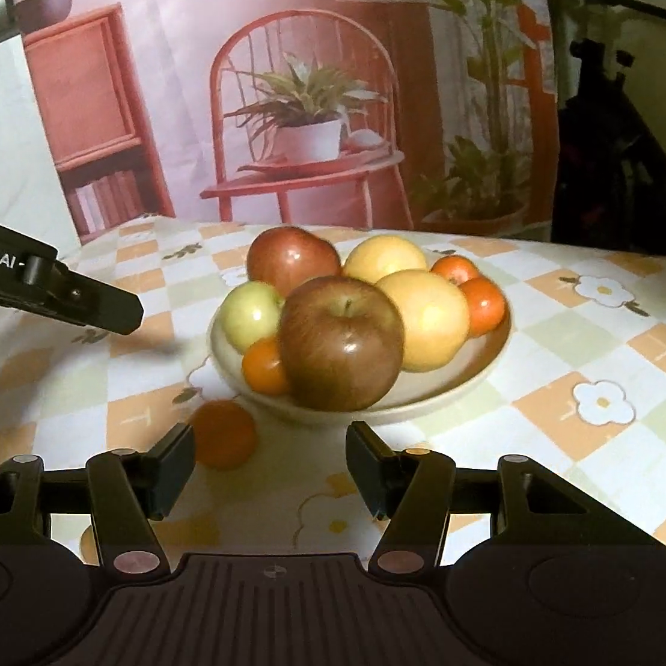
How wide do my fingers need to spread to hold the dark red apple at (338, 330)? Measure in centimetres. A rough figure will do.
Roughly 6 cm.
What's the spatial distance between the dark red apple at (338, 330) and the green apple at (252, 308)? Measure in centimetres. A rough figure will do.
Roughly 9 cm.
